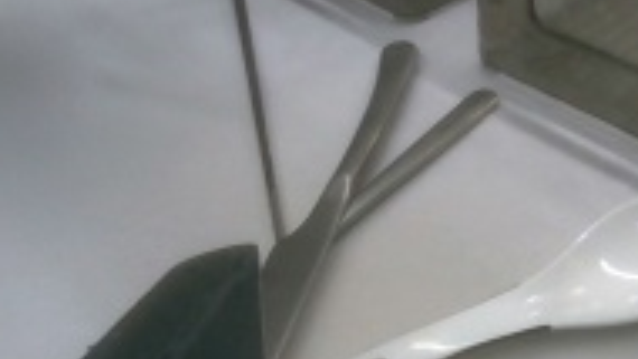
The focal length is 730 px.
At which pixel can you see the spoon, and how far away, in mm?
(562, 283), 220 mm

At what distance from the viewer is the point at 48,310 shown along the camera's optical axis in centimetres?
26.1

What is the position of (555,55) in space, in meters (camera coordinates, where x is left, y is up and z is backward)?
(-0.095, 0.050, -0.286)

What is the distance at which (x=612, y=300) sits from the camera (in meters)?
0.212

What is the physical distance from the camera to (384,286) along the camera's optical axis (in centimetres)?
24.0

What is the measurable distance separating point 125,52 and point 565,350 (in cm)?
27.2

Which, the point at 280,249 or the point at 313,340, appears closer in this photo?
the point at 313,340

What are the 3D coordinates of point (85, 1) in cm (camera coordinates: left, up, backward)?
(12.6, 9.8, -43.9)

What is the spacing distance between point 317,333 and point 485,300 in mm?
55

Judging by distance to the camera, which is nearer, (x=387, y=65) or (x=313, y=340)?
(x=313, y=340)

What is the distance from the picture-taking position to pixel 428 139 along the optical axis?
0.291 meters

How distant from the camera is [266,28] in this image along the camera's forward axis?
387mm

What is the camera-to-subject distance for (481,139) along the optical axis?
29.1 cm

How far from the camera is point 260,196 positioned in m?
0.287

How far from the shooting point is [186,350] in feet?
0.241

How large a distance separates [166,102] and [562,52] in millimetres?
177

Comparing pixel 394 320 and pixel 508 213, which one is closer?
pixel 394 320

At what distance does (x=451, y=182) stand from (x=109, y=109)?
0.546 feet
